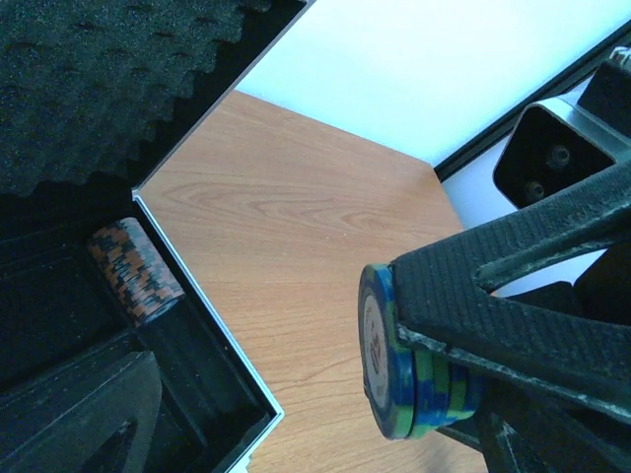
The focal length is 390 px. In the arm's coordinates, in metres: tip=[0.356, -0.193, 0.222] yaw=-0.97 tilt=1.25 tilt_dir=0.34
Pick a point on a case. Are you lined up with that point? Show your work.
Case: pixel (108, 83)
Spot straight below the gripper: (314, 377)
Gap right in the image ≈ -0.081 m
Gap up in the image ≈ 0.134 m
Image right, in the arm's axes = (cos(yaw), sin(yaw)) = (cos(-0.97), sin(-0.97)) = (0.565, -0.825)
Image up, in the arm's axes = (-sin(yaw), cos(yaw)) = (0.825, 0.565)
Move = gap right * image right + gap up * image up = -0.081 * (0.565, -0.825) + 0.134 * (0.825, 0.565) = (0.065, 0.143) m
Target = tip + move = (0.356, -0.193) + (0.065, 0.143) = (0.421, -0.050) m
Distance to move = sqrt(0.065^2 + 0.143^2) = 0.157 m
Lined up (within 0.02 m)? 0.157 >= 0.02, so no
